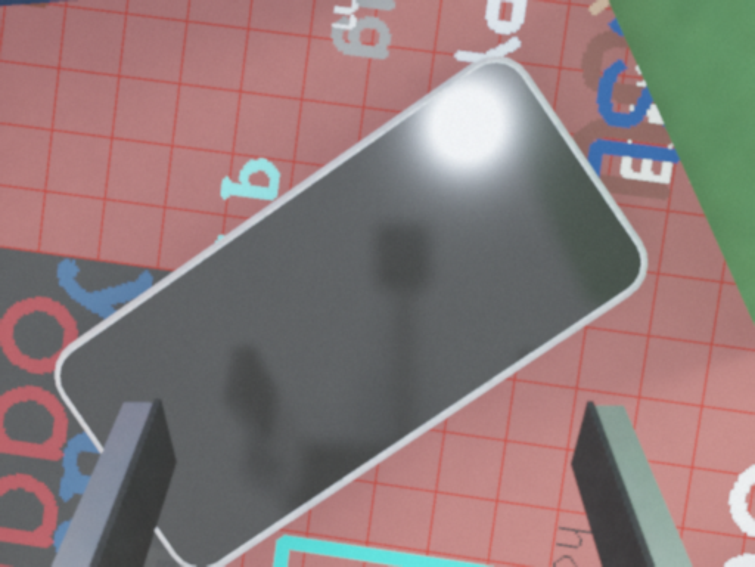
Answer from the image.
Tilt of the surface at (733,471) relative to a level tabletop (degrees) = 0
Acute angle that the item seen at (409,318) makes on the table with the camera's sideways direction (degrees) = 34
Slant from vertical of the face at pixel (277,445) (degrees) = 90
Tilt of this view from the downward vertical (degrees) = 3
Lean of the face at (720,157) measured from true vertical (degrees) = 0
